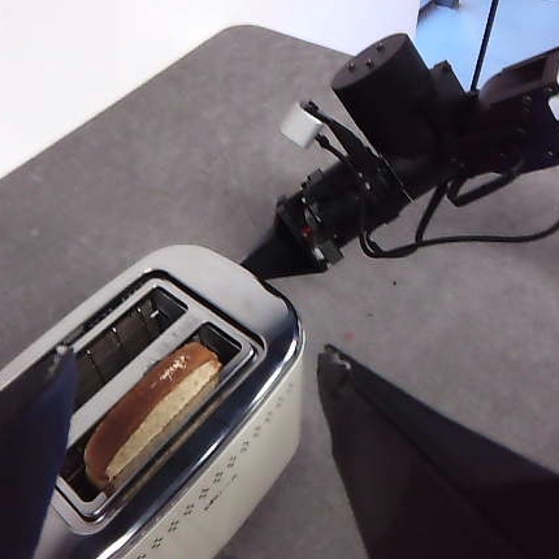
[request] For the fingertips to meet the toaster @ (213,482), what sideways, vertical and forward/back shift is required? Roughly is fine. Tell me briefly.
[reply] 10 mm to the right, 204 mm down and 189 mm forward.
